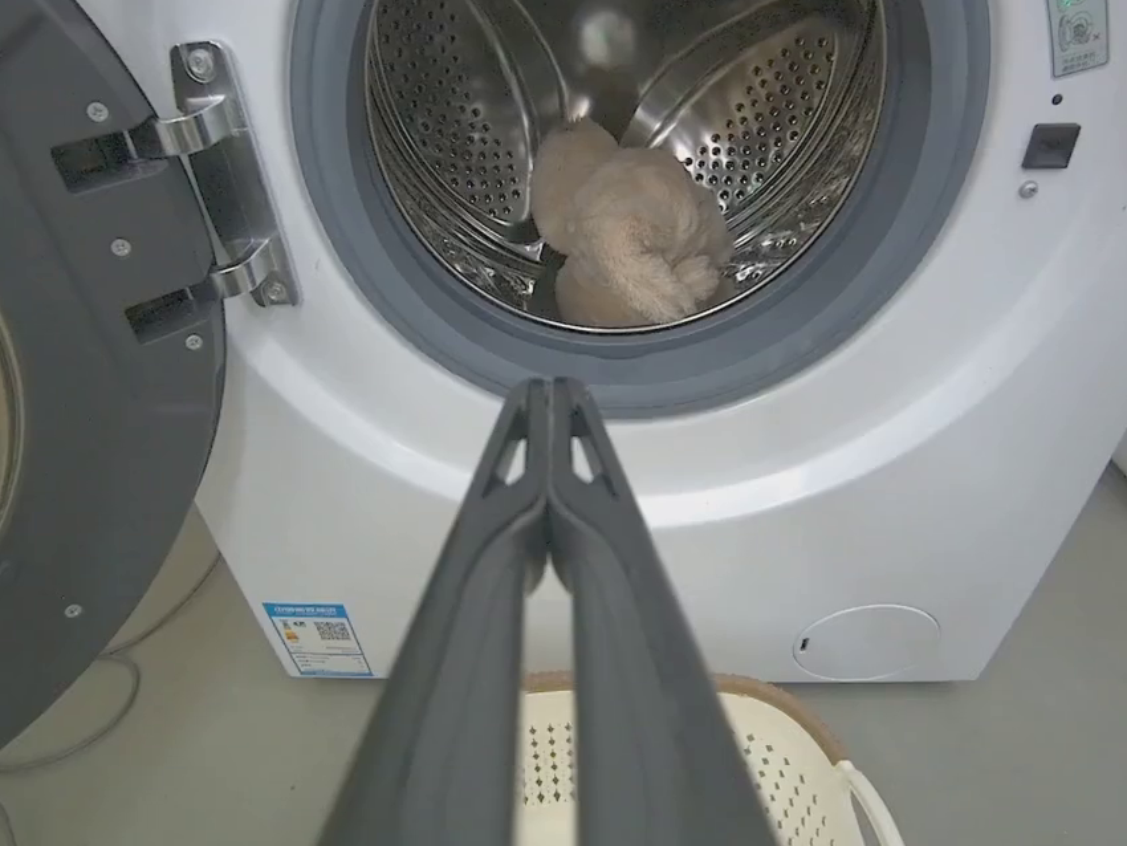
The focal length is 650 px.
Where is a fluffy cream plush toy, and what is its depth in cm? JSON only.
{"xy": [623, 212], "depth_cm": 46.6}
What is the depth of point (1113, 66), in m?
0.287
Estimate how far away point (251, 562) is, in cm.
48.9
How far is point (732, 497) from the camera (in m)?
0.437
